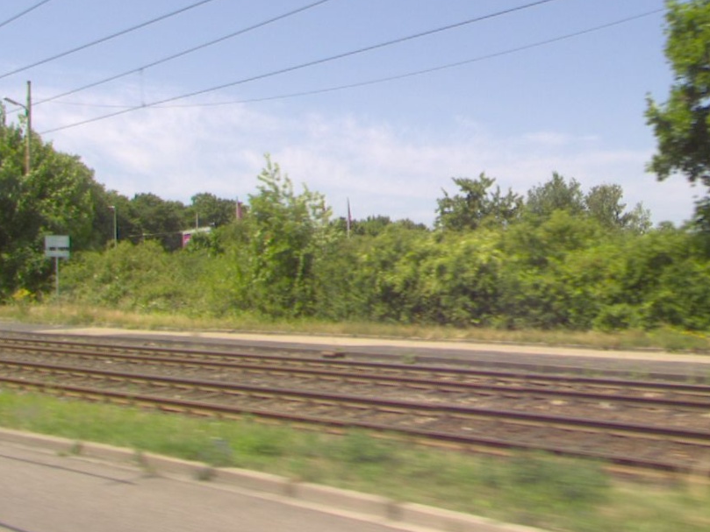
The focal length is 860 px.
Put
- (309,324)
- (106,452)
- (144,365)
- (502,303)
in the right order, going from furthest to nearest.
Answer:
(309,324) > (502,303) > (144,365) > (106,452)

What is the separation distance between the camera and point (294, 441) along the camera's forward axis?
313 inches

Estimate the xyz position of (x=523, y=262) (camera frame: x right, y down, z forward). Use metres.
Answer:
(4.70, -0.10, 23.54)

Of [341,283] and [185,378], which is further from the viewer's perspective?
[341,283]

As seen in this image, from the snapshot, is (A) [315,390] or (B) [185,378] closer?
(A) [315,390]

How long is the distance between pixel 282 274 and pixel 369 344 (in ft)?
28.5

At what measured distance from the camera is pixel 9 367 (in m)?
18.8

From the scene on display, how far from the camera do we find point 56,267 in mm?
44907

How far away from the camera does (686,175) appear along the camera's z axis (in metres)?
20.2

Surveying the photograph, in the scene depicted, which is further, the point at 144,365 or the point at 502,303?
the point at 502,303

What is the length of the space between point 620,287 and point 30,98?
3462 cm

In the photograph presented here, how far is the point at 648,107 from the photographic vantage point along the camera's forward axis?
19.3 metres

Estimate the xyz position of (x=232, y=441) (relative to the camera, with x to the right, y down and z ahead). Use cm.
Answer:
(-110, 154, 803)

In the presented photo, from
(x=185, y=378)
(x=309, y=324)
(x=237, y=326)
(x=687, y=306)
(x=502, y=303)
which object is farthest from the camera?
(x=237, y=326)

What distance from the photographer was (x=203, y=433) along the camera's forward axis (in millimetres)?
8648

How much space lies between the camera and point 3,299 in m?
47.1

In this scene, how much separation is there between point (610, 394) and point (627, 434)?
12.3ft

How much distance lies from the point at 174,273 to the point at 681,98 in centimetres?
2505

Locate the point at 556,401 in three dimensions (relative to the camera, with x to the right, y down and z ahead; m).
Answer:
(2.78, 1.80, 11.59)

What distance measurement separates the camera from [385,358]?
1763cm

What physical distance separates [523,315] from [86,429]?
16.4 meters

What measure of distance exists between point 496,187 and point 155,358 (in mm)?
33238

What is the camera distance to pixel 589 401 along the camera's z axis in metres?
11.3
